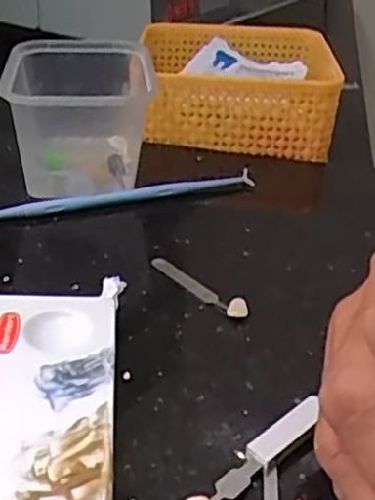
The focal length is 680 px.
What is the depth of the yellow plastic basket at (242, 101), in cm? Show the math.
Edge pixels: (141, 42), (340, 66)
Actual span ≈ 13.8 cm
Span in pixels = sqrt((340 - 141)^2 + (66 - 42)^2) = 200 px
Depth = focal length * actual span / span in pixels = 680 * 13.8 / 200 = 46.9 cm
